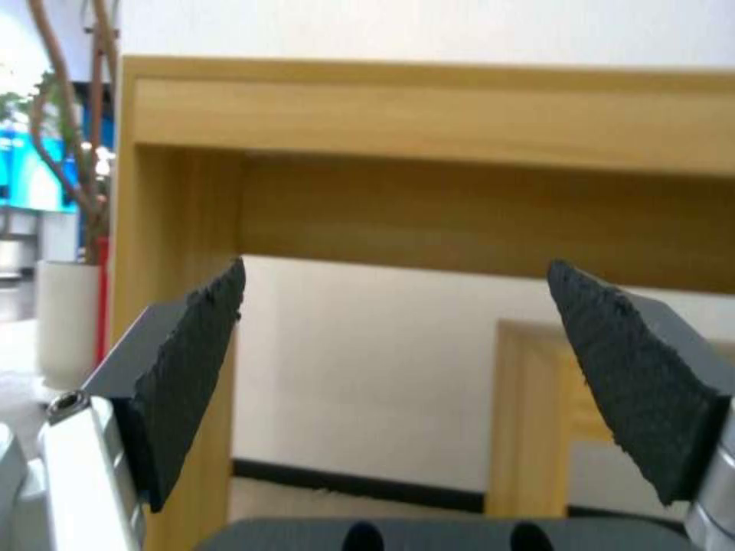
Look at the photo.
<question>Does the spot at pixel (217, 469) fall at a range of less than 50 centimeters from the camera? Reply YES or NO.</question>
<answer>NO</answer>
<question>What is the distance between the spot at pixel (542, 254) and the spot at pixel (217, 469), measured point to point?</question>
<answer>85.3 centimeters</answer>
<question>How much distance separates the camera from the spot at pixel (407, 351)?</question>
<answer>110.7 centimeters</answer>
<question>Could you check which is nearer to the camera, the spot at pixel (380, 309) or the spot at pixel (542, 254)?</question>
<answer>the spot at pixel (542, 254)</answer>
